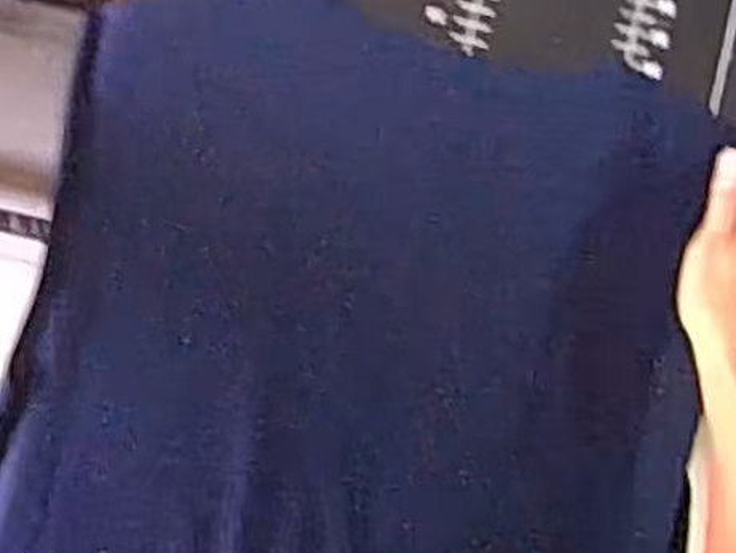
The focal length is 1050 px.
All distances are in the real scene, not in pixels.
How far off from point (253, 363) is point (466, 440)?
0.141m

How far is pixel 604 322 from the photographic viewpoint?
0.661 meters

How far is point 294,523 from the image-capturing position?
632mm

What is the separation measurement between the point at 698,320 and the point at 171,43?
1.117 feet

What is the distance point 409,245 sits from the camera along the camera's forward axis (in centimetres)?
65.3

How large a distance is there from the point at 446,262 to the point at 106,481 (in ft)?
0.810

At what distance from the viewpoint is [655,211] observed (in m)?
0.659

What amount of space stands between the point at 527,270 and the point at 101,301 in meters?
0.260

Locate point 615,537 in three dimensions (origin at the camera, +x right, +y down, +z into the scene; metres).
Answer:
(0.153, 0.163, 0.665)

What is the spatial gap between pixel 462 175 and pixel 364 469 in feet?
0.623

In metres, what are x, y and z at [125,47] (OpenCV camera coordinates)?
(-0.144, -0.135, 0.617)

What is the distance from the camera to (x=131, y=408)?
627mm

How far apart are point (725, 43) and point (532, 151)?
5.71 inches

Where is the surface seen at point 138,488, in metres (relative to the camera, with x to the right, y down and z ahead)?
(-0.140, 0.128, 0.630)

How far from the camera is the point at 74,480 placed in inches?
24.52

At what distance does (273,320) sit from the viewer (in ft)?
2.086

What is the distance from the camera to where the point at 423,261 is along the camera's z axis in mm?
654

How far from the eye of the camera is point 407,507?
0.649m
